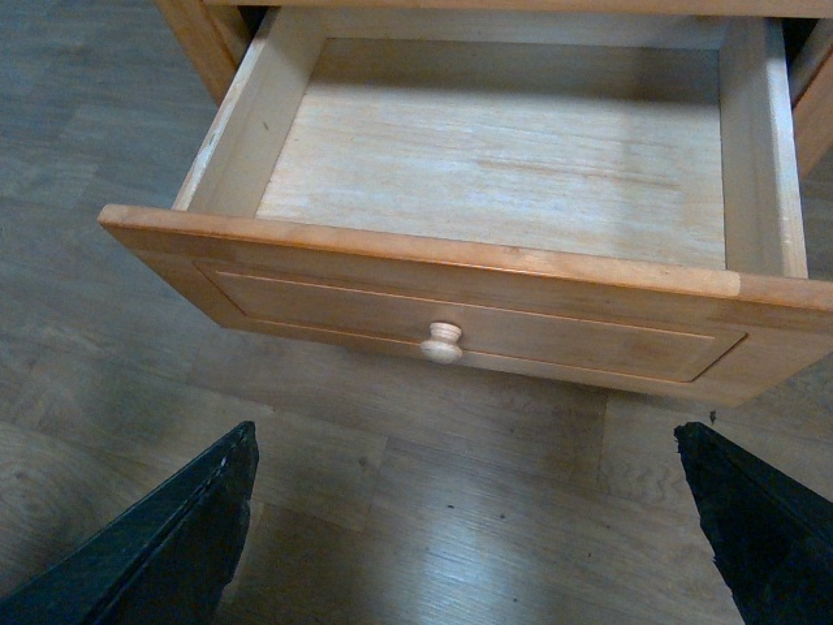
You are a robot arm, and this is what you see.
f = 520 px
I need the approach-axis distance from the fingertips to the round knob at (443, 343). A rough figure will do. Spell it out. -> One hundred seventy millimetres
How much approach distance remains between the fingertips and the drawer at (495, 171)? A rough figure will do. Spell it out. -> Three hundred eleven millimetres
How should I move, left or right, to get my gripper in line with the drawer at (495, 171)? -> Right
